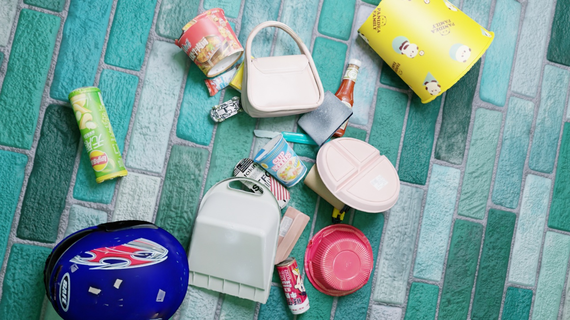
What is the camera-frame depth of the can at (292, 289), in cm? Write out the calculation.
Edges: (286, 258), (302, 313)
Physical span across the view ≈ 14.5 cm
Apparent span = √((302 - 286)² + (313 - 258)²) = 57 px
Focal length ≈ 410 px
Distance = focal length × physical span / apparent span = 410 × 14.5 / 57 = 104.3 cm
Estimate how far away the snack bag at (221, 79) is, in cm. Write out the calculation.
Edges: (204, 81), (243, 63)
Physical span across the view ≈ 10.9 cm
Apparent span = √((243 - 204)² + (81 - 63)²) = 43 px
Distance = focal length × physical span / apparent span = 410 × 10.9 / 43 = 103.9 cm
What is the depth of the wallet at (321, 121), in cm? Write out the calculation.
Edges: (341, 100), (308, 134)
Physical span across the view ≈ 12.1 cm
Apparent span = √((341 - 308)² + (134 - 100)²) = 47 px
Distance = focal length × physical span / apparent span = 410 × 12.1 / 47 = 105.6 cm
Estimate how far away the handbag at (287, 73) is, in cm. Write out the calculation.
Edges: (274, 20), (274, 117)
Physical span across the view ≈ 23.4 cm
Apparent span = 117 - 20 = 97 px
Distance = focal length × physical span / apparent span = 410 × 23.4 / 97 = 98.9 cm
